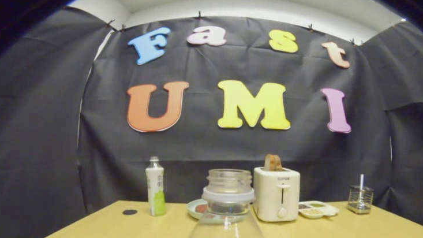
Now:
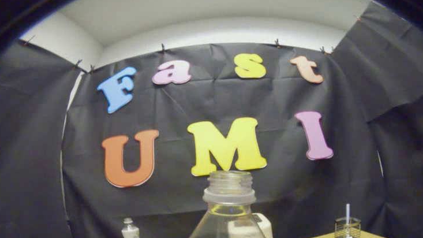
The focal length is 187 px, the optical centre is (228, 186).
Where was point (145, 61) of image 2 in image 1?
[180, 24]
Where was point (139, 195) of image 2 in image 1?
[160, 140]
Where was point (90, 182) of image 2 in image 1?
[110, 126]
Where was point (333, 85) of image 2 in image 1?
[358, 72]
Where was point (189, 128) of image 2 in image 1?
[220, 84]
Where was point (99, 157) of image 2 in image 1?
[123, 103]
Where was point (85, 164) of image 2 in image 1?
[106, 109]
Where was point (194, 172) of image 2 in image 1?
[220, 123]
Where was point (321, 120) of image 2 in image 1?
[344, 99]
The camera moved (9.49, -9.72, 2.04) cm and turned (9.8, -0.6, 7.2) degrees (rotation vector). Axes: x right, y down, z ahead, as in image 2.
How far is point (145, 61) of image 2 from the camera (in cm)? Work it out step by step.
In image 1: (180, 24)
Lens distortion: too large to triangulate
Estimated depth ~ 83.3 cm
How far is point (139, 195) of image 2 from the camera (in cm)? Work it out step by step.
In image 1: (160, 140)
Lens distortion: too large to triangulate
Estimated depth ~ 74.5 cm
